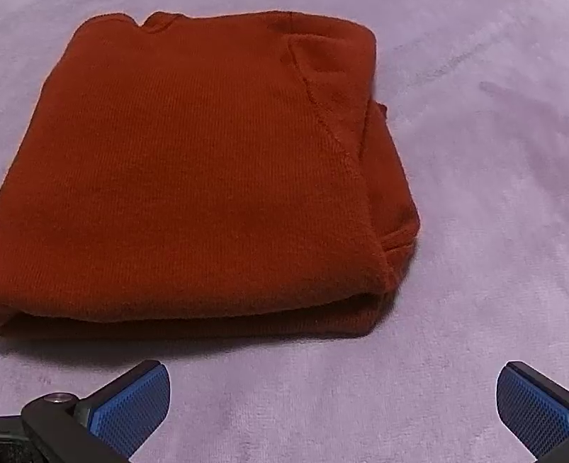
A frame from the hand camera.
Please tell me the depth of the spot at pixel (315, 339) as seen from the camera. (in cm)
around 25.7 cm
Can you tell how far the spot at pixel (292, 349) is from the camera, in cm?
around 25.5 cm
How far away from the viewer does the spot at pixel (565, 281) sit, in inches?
around 10.4 in
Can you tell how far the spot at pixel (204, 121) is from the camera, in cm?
around 29.2 cm
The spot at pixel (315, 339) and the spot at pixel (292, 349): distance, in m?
around 0.013 m
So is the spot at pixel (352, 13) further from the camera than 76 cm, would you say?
no
